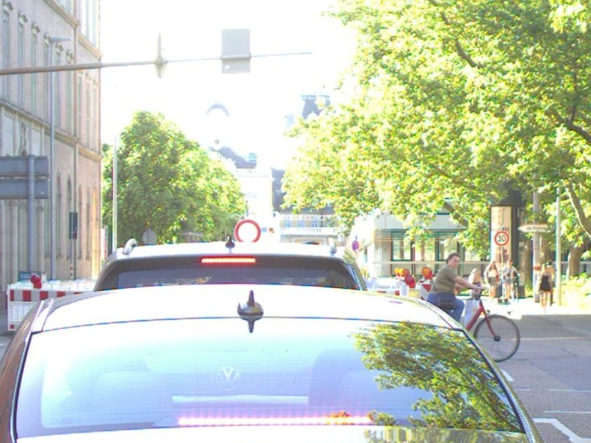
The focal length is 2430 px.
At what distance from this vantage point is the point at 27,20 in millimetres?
69415

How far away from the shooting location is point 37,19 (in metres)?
70.1

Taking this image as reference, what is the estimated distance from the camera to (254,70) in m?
48.1

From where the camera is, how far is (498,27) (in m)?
72.5

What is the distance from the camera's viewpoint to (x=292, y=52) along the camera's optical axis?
47955 millimetres

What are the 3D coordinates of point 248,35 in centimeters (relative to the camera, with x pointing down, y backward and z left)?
(-365, -4813, 92)

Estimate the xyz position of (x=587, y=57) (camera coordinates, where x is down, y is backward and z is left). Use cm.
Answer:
(-441, -6567, -789)

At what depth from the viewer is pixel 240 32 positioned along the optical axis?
48.0 m

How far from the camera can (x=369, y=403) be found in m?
6.74

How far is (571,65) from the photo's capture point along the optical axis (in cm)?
6560

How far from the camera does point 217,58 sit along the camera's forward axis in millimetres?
47972

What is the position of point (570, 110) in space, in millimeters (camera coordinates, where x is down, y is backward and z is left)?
(-3144, -69192, -7836)
